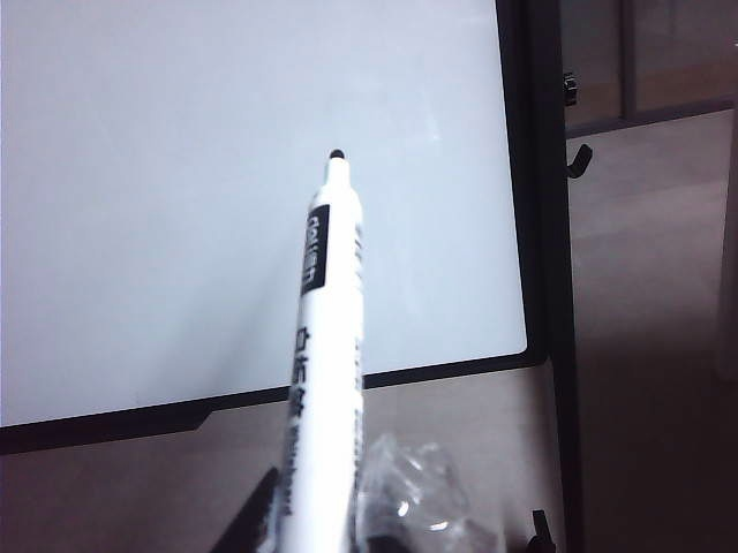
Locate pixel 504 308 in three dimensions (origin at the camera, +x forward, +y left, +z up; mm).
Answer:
(454, -111, -29)

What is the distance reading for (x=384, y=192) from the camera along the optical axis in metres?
0.407

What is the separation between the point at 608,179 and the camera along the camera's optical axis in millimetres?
2444

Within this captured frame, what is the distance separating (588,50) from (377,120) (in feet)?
9.625

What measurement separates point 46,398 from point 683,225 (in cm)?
205.0

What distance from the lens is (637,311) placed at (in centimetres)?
157.2

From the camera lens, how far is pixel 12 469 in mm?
1585

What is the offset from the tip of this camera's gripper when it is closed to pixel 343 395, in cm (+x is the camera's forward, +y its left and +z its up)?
(0.6, -0.3, 1.4)

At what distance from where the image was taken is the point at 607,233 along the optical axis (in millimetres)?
2016

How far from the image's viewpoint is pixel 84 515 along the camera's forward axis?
135.8cm

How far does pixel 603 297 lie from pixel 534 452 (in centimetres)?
66.1

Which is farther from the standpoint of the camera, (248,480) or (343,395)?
(248,480)

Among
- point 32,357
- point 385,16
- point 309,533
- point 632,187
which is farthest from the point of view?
point 632,187

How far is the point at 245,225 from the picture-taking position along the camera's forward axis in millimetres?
423

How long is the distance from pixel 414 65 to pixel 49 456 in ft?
5.741

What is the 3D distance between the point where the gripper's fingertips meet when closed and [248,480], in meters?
1.371

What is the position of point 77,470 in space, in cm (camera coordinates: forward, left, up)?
(151.6, 85.8, -56.5)

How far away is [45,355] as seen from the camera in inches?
19.46

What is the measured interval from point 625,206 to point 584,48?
3.828 feet

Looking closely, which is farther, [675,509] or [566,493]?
[675,509]

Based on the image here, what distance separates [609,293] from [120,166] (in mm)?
1594

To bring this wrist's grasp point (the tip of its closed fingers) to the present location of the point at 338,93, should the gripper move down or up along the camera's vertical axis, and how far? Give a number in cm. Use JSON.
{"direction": "up", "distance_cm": 16.6}

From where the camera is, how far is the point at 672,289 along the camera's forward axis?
1.621 meters

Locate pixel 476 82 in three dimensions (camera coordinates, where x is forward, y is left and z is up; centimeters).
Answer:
(36.6, -7.0, 13.4)

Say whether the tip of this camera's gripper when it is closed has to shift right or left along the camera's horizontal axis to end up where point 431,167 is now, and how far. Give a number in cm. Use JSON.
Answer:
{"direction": "right", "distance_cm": 5.1}

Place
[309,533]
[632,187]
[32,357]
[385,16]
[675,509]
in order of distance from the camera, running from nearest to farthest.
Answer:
1. [309,533]
2. [385,16]
3. [32,357]
4. [675,509]
5. [632,187]

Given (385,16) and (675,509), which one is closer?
(385,16)
